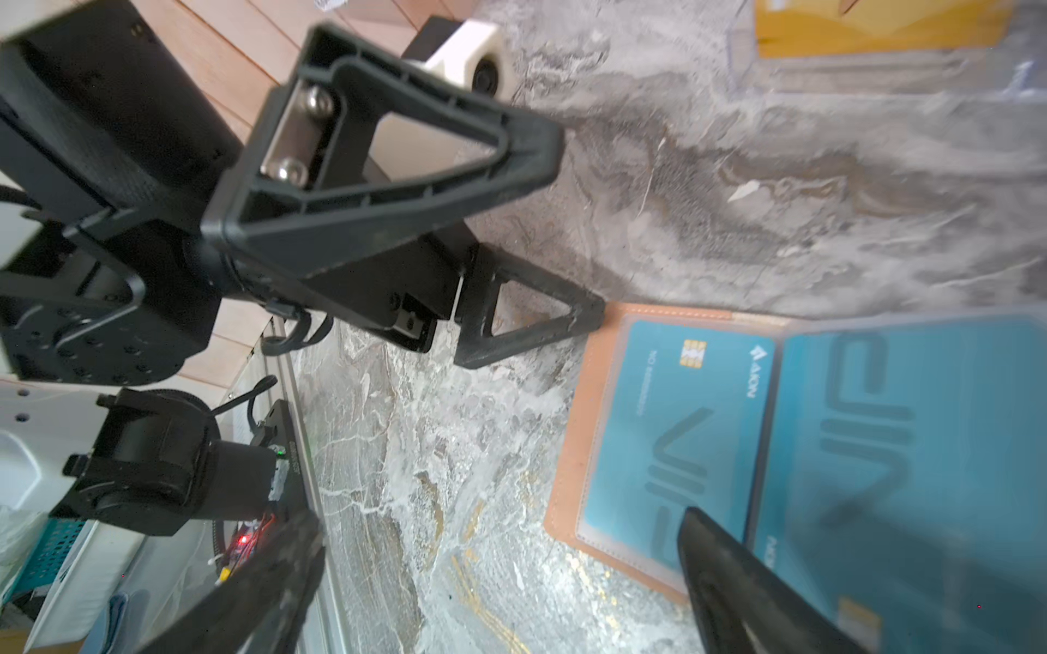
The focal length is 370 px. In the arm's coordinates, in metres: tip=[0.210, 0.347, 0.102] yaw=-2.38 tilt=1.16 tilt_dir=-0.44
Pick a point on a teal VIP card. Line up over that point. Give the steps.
Teal VIP card: pixel (685, 416)
Where the gripper would land: (622, 539)
Offset right in the picture ≈ 0.036 m
Offset up in the picture ≈ 0.039 m
Picture right, in the arm's axes = (cos(yaw), sin(yaw)) = (cos(-2.38), sin(-2.38)) = (-0.724, -0.690)
Picture up, in the arm's axes = (-sin(yaw), cos(yaw)) = (0.690, -0.724)
Move = offset right × picture right + offset up × picture up = 0.036 × (-0.724, -0.690) + 0.039 × (0.690, -0.724) = (0.001, -0.053) m
New position = tip + move = (0.210, 0.347) + (0.001, -0.053) = (0.211, 0.294) m
Length of the move = √(0.001² + (-0.053)²) = 0.053 m
Lined up to begin with (within 0.02 m)? 0.053 ≥ 0.02, so no
